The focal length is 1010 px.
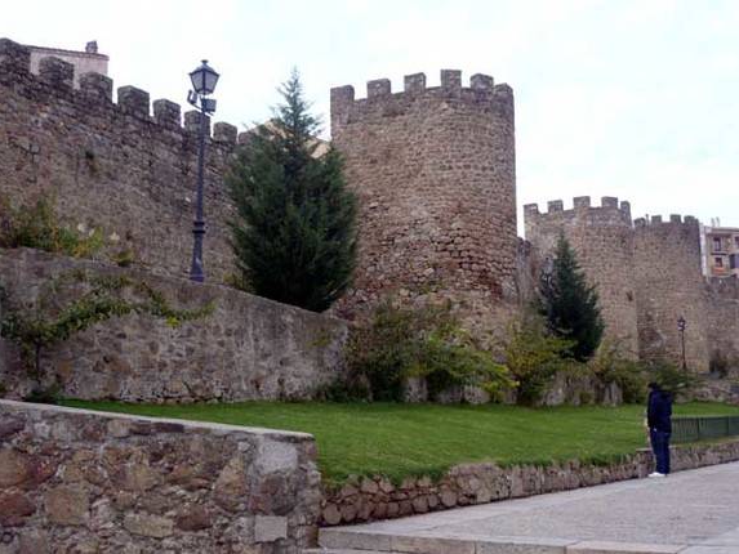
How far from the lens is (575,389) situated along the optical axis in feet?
80.6

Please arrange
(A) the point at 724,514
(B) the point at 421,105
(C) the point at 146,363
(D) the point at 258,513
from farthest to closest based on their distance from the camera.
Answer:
(B) the point at 421,105 → (C) the point at 146,363 → (A) the point at 724,514 → (D) the point at 258,513

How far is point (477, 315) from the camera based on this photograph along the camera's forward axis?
23388mm

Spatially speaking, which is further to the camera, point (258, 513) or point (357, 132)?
point (357, 132)

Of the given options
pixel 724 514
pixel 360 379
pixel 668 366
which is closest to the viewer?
pixel 724 514

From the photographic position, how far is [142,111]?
2033cm

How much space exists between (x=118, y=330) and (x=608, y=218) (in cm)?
3230

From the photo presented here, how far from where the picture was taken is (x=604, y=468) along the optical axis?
1335 cm

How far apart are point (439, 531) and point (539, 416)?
11.3 meters

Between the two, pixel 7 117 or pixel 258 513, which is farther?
pixel 7 117

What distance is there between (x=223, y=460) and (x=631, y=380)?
73.7ft

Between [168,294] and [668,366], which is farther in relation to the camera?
[668,366]

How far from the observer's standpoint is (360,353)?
1672 centimetres

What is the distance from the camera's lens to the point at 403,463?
9.58 metres

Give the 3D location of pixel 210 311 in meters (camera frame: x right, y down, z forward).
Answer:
(-1.99, 0.43, 12.66)

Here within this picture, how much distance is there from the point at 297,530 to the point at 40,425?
6.85 ft

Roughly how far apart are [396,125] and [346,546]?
17872 millimetres

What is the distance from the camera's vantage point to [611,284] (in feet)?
133

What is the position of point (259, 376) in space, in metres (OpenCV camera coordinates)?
(-1.53, 1.39, 14.08)

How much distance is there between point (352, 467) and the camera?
8.81 metres

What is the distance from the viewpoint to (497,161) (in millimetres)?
24269

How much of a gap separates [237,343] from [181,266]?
788 centimetres

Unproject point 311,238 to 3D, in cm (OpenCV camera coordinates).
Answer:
(-102, -67, 1772)
